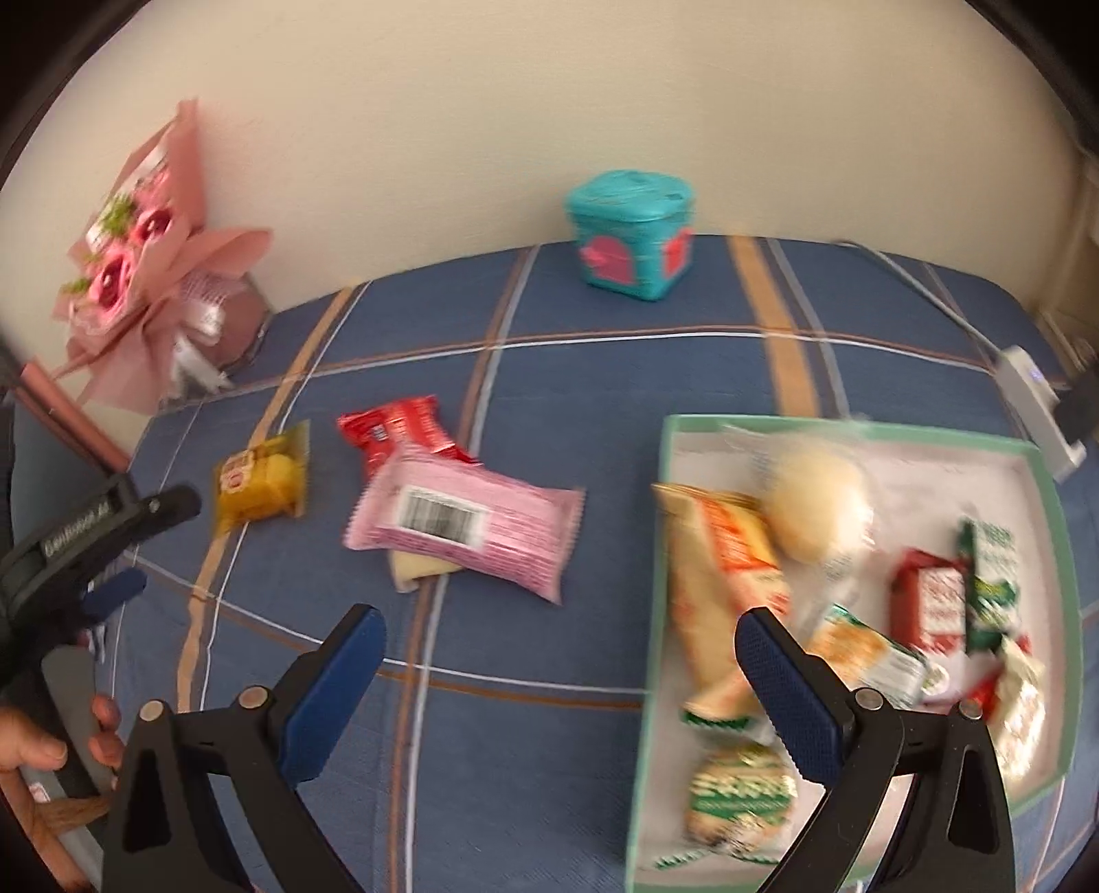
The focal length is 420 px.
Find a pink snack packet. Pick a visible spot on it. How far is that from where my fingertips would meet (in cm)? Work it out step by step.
Where the fingertips would meet: at (560, 600), depth ≈ 12.9 cm
Pink snack packet: at (471, 516), depth ≈ 18.1 cm
Forward = object depth − fingertip depth = 18.1 − 12.9 = 5.2 cm
Right of the fingertips ≈ -3.8 cm
Down from the fingertips ≈ -2.2 cm
Total distance = √(forward² + right² + down²) = √(5.2² + (-3.8)² + (-2.2)²) = 6.8 cm
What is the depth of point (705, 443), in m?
0.22
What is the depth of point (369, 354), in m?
0.34
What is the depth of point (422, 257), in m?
0.39
